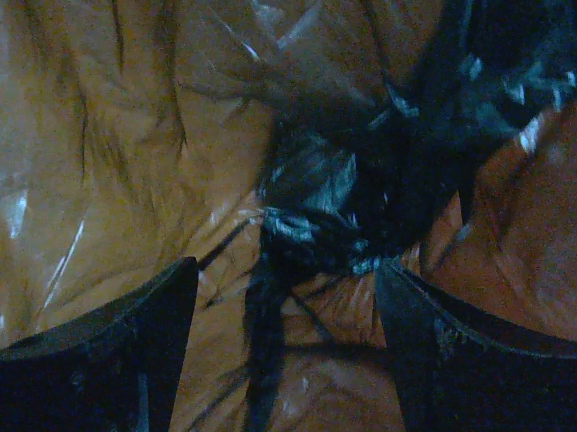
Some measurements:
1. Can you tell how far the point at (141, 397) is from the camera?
It's 9.3 cm away.
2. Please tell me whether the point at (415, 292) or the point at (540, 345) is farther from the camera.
My answer is the point at (415, 292).
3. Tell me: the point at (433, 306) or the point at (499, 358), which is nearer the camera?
The point at (499, 358).
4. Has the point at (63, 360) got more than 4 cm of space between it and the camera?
Yep
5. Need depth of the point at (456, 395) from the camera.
I'd estimate 7.9 cm.
